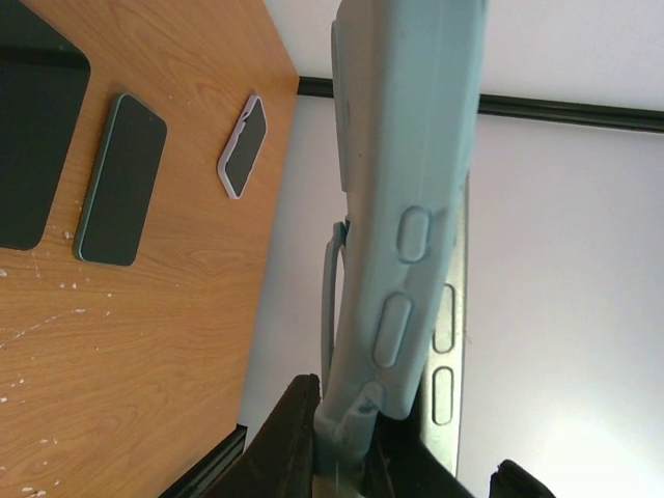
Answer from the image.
Would the spot at pixel [254, 394] be more than 0.7 meters from the camera in this shot? Reply YES or NO.

YES

What distance separates the spot at pixel [527, 259] from the camera?

The depth of the spot at pixel [527, 259] is 0.771 meters.

Give me the direct distance from the spot at pixel [509, 161] to the spot at pixel [540, 243].

The distance of the spot at pixel [509, 161] from the spot at pixel [540, 243] is about 0.170 meters.

Give me the range from the camera to the spot at pixel [610, 441].

Seen from the camera, the spot at pixel [610, 441] lies at a depth of 0.720 meters.

